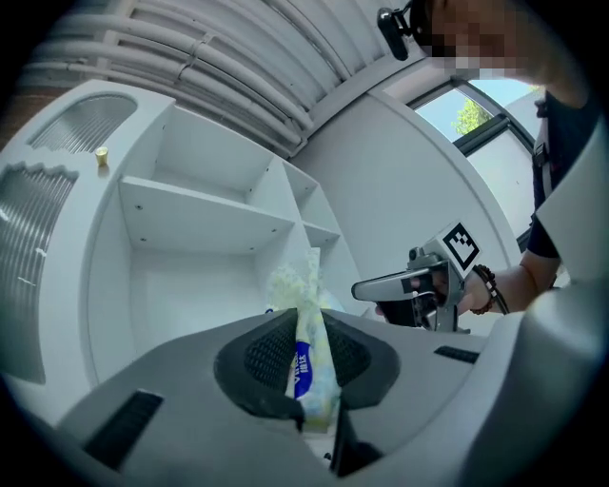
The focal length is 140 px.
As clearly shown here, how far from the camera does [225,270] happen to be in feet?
1.391

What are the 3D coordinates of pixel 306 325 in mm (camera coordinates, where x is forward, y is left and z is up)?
(103, -2, -65)

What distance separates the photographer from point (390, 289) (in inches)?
6.60

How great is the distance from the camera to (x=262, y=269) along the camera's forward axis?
0.488 m

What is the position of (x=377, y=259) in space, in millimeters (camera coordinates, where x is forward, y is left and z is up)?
(832, -449, -108)

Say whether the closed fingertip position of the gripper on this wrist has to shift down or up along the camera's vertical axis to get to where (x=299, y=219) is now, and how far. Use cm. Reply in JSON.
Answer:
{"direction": "up", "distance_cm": 12.1}

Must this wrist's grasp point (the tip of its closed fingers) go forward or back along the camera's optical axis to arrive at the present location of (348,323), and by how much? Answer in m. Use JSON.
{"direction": "back", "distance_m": 0.029}

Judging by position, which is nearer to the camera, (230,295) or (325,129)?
(230,295)

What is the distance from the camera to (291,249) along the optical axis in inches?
16.02

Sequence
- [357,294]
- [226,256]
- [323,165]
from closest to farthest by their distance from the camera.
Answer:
1. [357,294]
2. [226,256]
3. [323,165]

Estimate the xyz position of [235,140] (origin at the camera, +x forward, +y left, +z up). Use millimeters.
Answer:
(405, 236, 348)

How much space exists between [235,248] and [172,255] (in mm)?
189

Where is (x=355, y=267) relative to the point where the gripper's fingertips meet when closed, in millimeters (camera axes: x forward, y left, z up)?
(473, -206, -56)

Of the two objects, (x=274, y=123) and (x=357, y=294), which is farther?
(x=274, y=123)

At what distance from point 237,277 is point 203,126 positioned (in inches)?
19.65

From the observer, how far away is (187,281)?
326 millimetres

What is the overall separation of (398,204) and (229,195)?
3.019 feet

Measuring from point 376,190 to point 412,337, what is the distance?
3.271 ft

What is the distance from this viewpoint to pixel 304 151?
133.2 centimetres

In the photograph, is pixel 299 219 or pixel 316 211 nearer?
pixel 299 219

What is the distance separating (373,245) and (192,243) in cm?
90.0

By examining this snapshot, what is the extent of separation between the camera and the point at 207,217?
0.265 meters

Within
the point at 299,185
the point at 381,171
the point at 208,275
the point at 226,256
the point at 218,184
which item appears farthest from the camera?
the point at 381,171

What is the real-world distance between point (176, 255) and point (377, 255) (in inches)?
37.67

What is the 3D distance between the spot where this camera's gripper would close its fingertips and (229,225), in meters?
0.295

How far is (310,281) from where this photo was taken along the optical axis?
4.56 inches

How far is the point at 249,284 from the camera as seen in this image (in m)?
0.469
